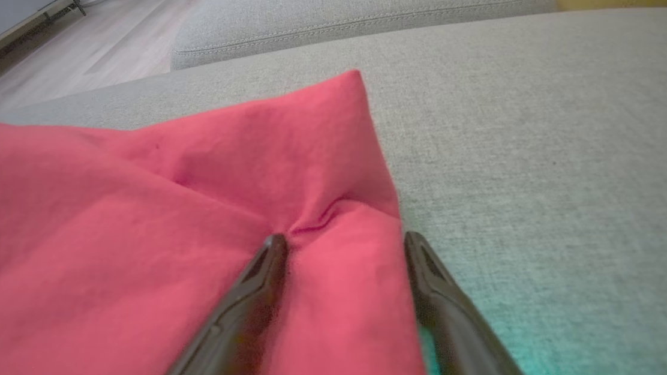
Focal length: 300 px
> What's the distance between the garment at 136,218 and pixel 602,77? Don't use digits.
twenty-three centimetres
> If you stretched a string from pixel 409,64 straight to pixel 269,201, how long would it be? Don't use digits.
fourteen centimetres
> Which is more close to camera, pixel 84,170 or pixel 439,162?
pixel 84,170
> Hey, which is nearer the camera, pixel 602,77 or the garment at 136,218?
the garment at 136,218
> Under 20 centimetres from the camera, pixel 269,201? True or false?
true
